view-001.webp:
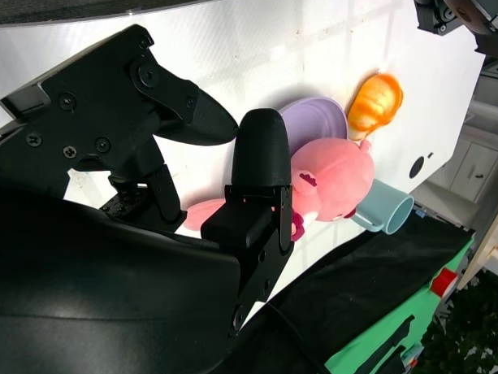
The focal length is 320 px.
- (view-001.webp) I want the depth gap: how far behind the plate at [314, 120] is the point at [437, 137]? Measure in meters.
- Approximately 0.324 meters.
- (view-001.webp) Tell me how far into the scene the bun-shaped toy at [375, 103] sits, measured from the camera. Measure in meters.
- Maybe 0.453 meters.
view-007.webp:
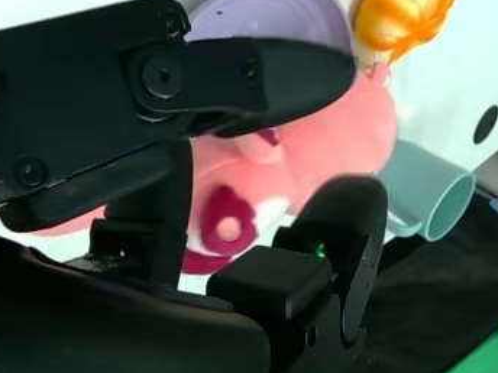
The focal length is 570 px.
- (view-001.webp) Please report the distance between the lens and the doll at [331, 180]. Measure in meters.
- The camera is 0.360 meters from the doll at [331, 180].
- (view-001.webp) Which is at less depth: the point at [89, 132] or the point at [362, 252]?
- Closer: the point at [89, 132]
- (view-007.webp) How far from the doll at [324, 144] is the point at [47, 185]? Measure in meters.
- My estimate is 0.279 meters.
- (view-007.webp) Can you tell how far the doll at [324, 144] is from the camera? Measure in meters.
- The camera is 0.346 meters from the doll at [324, 144].
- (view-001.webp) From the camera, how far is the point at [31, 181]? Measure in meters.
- The camera is 0.065 meters from the point at [31, 181].
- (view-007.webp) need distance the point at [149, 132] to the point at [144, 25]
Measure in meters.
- My estimate is 0.016 meters.
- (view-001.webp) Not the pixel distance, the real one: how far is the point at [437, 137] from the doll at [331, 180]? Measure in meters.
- Roughly 0.544 meters.
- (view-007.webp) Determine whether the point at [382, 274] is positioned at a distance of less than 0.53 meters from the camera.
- nope
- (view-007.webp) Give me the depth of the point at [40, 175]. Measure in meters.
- I'd estimate 0.078 meters.
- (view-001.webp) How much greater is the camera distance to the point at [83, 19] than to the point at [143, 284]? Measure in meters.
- That's about 0.160 meters.
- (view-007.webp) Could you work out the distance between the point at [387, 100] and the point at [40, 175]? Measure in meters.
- Roughly 0.322 meters.
